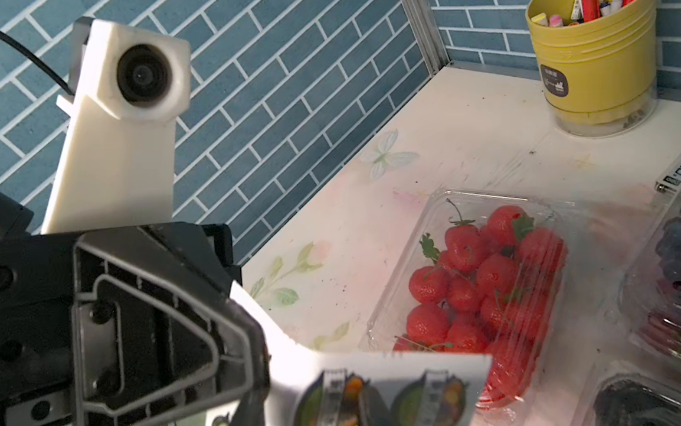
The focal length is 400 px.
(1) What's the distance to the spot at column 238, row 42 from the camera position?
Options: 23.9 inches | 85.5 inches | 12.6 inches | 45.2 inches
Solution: 23.9 inches
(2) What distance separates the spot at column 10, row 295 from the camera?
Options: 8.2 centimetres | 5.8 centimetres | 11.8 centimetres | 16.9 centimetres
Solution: 11.8 centimetres
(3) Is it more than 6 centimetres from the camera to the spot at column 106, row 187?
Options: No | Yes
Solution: Yes
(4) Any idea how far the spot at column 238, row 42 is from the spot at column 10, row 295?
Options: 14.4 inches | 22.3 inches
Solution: 22.3 inches
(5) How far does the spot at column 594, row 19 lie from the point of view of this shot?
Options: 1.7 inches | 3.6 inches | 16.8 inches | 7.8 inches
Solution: 16.8 inches
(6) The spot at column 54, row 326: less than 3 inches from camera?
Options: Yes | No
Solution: No
